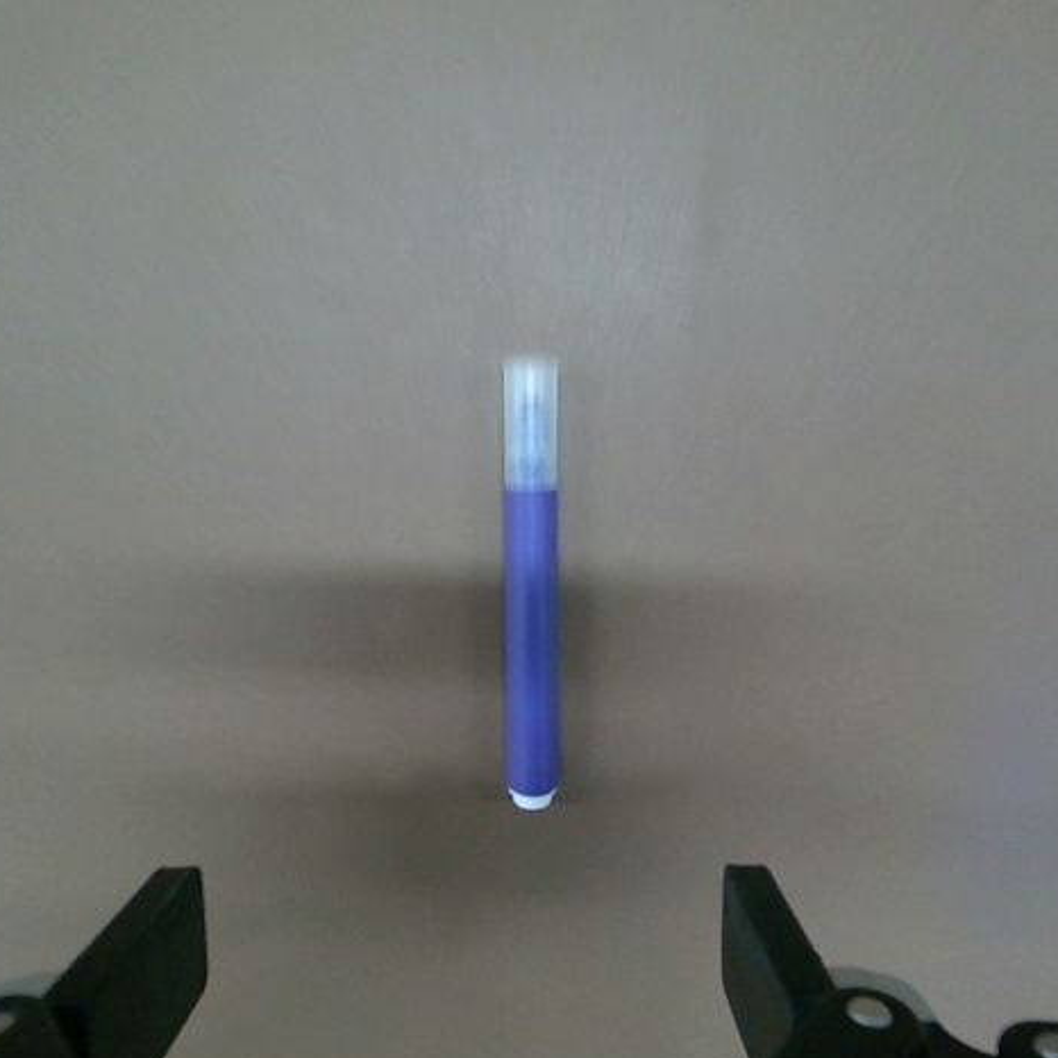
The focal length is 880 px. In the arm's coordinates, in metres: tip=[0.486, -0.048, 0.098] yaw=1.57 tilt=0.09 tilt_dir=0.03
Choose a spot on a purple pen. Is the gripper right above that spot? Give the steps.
Purple pen: at (530, 375)
Where the gripper would land: (485, 696)
Error right in the image ≈ 0.016 m
Error up in the image ≈ 0.096 m
Image right, in the arm's axes = (cos(yaw), sin(yaw)) = (cos(1.57), sin(1.57)) = (0.001, 1.000)
Image up, in the arm's axes = (-sin(yaw), cos(yaw)) = (-1.000, 0.001)
Move = error right × image right + error up × image up = 0.016 × (0.001, 1.000) + 0.096 × (-1.000, 0.001) = (-0.096, 0.016) m
Goal = tip + move = (0.486, -0.048) + (-0.096, 0.016) = (0.390, -0.032) m
Length of the move = √((-0.096)² + 0.016²) = 0.097 m
Lined up (within 0.02 m)? 0.097 ≥ 0.02, so no
